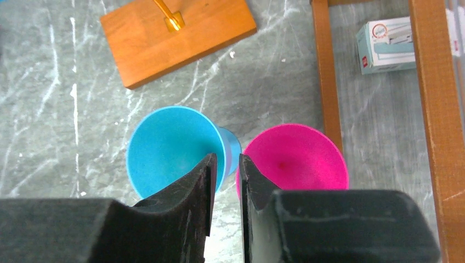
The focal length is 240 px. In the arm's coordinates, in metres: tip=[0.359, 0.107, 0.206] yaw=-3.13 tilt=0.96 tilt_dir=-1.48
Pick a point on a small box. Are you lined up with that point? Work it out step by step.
Small box: pixel (384, 44)
Going straight down, the gripper lands at: (249, 155)
Offset right in the picture ~ 0.166 m
Offset up in the picture ~ 0.134 m
Picture right, in the arm's axes = (cos(yaw), sin(yaw)) = (cos(-3.13), sin(-3.13)) = (-1.000, -0.012)
Picture up, in the arm's axes = (-sin(yaw), cos(yaw)) = (0.012, -1.000)
Move = offset right * picture right + offset up * picture up = 0.166 * (-1.000, -0.012) + 0.134 * (0.012, -1.000) = (-0.164, -0.136) m
Target = tip + move = (0.359, 0.107) + (-0.164, -0.136) = (0.195, -0.029) m
Distance to move = sqrt((-0.164)**2 + (-0.136)**2) = 0.213 m
Lined up (within 0.02 m)? 0.213 >= 0.02, so no
